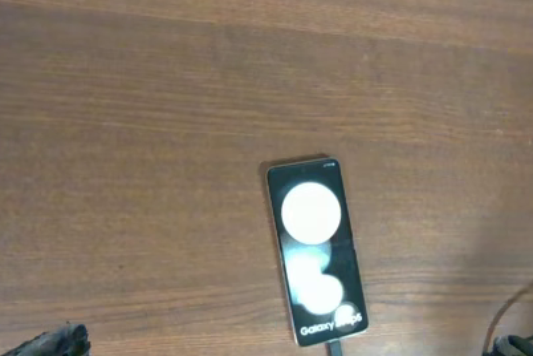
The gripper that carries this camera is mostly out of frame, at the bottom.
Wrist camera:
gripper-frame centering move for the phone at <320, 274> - 22 millimetres right; 161 millimetres down.
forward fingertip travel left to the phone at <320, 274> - 256 millimetres.
